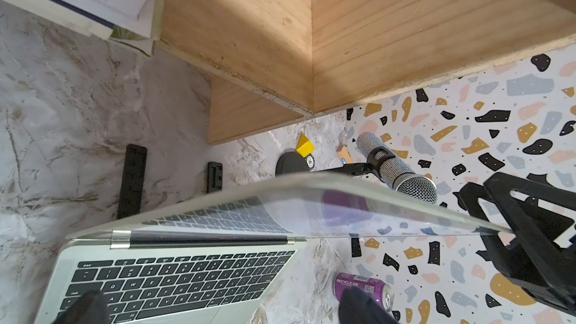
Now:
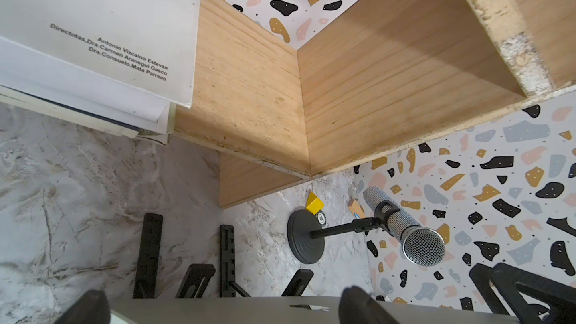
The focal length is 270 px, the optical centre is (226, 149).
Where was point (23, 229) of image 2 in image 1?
out of view
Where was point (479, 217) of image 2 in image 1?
[463, 169]
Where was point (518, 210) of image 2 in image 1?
[502, 164]
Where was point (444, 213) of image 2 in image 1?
[429, 164]
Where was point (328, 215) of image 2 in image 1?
[317, 159]
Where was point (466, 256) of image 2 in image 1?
[443, 204]
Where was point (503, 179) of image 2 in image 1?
[495, 133]
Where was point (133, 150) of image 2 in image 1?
[113, 73]
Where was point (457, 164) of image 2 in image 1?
[452, 116]
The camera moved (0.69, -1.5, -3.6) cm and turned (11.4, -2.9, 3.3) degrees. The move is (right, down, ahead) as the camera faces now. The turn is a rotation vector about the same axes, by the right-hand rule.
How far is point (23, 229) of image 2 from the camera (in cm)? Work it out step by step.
Same point in image 1: out of view, so can't triangulate
Estimated depth ≈ 33.2 cm
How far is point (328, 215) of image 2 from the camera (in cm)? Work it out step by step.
Same point in image 1: (317, 159)
Lens distortion: small
With the camera's turn undone = (317, 159) rotated by (-11.4, 2.9, -3.3) degrees = (337, 209)
Parallax in x = 337 - 328 = 9 px, too small to triangulate
Estimated depth ≈ 68.4 cm
